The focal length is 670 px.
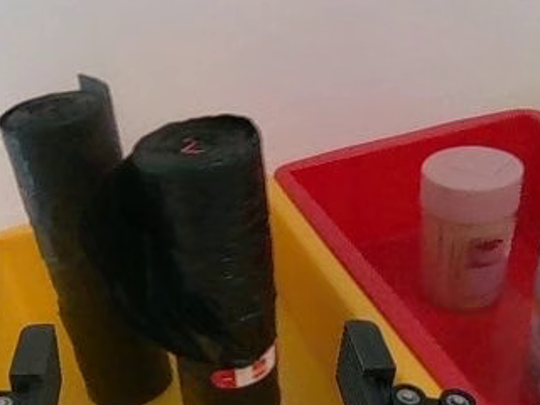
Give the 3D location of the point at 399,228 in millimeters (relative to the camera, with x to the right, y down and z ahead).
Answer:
(92, 20, 495)

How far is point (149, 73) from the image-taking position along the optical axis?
1.438ft

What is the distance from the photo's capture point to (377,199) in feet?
1.572

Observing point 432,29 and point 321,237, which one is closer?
point 321,237

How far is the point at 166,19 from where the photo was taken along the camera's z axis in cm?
43.0

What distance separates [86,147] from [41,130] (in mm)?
20

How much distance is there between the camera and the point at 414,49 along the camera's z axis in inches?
19.88

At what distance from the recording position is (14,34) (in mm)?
400

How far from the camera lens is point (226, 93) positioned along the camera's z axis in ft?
1.525

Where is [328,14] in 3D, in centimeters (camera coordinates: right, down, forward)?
(3.7, -12.5, 46.9)

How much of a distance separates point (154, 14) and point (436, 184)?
0.661ft

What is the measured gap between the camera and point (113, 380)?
1.129ft

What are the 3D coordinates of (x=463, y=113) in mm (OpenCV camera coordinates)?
(147, -66, 542)

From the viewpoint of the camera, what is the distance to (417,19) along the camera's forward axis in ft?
1.626

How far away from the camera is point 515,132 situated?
1.585 ft

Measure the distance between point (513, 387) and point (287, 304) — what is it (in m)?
0.134

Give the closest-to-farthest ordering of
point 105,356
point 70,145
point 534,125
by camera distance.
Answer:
point 70,145, point 105,356, point 534,125

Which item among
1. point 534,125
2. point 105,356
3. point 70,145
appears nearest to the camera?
point 70,145

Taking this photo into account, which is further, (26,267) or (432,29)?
(432,29)

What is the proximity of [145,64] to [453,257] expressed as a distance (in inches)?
8.84

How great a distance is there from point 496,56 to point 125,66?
0.918ft

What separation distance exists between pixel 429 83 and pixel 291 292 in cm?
21.3

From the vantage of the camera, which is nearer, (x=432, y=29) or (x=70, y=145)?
(x=70, y=145)
